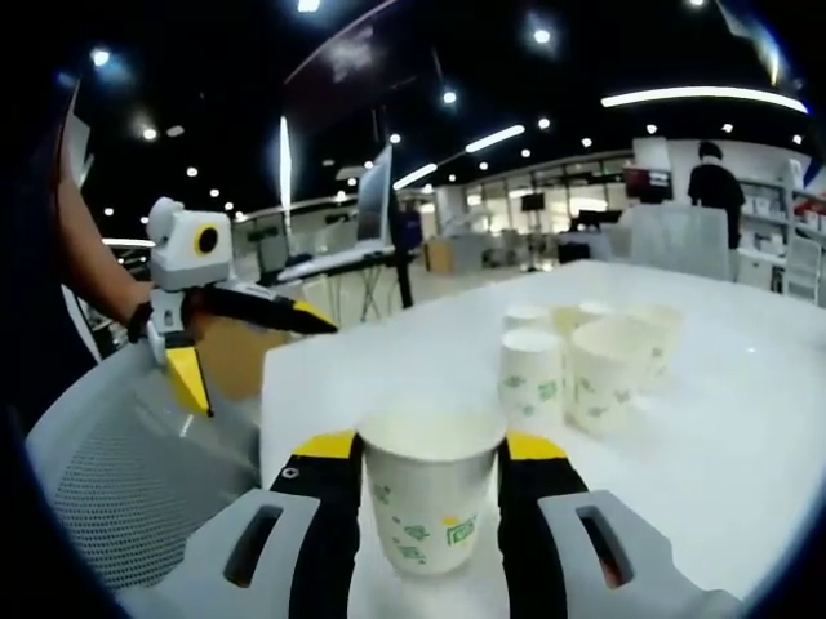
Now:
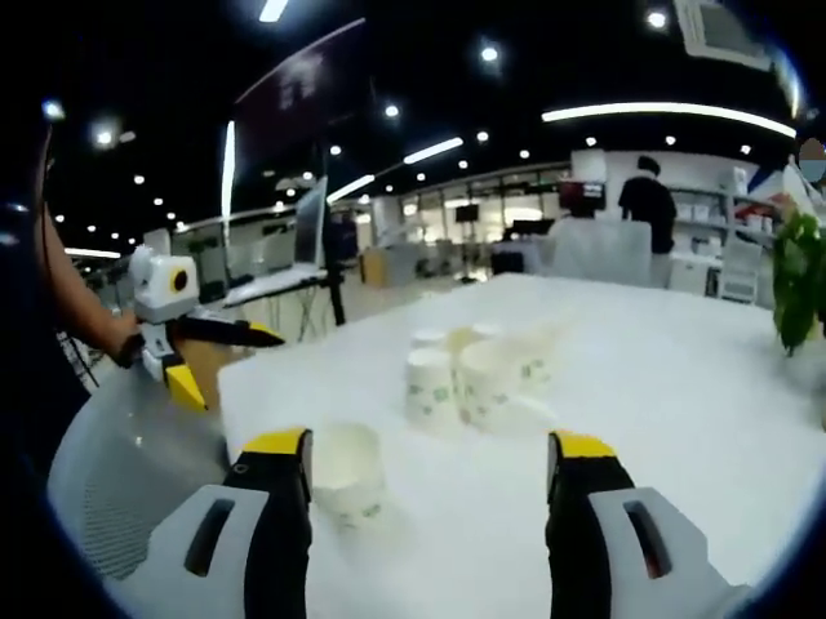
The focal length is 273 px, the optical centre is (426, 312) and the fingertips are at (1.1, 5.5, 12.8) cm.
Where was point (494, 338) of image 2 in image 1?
[607, 318]
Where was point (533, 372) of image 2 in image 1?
[652, 361]
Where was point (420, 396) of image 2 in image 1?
[520, 390]
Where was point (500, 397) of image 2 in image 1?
[622, 394]
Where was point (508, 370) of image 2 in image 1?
[636, 357]
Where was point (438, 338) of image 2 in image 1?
[538, 316]
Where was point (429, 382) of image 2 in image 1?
[533, 371]
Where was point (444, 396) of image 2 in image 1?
[551, 392]
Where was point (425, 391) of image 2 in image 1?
[527, 383]
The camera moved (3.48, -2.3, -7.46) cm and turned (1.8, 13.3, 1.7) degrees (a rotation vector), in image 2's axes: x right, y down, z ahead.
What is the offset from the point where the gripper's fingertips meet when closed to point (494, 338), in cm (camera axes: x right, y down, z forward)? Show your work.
Match in image 1: (607, 318)
Lens distortion: too large to triangulate
Depth ≈ 33.5 cm
Right of the camera ≈ 8.6 cm
Down from the camera ≈ 3.2 cm
Offset = (right, down, depth) - fingertips = (8.6, 3.2, 33.5) - (1.1, 5.5, 12.8) = (7.5, -2.3, 20.7) cm
Would closing now pinch that exact spot? no
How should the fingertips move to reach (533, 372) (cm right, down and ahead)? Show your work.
Match in image 1: (652, 361)
Lens distortion: too large to triangulate
Depth ≈ 32.0 cm
Right of the camera ≈ 13.5 cm
Down from the camera ≈ 7.5 cm
Offset = (right, down, depth) - fingertips = (13.5, 7.5, 32.0) - (1.1, 5.5, 12.8) = (12.4, 2.0, 19.2) cm
Would closing now pinch that exact spot? no
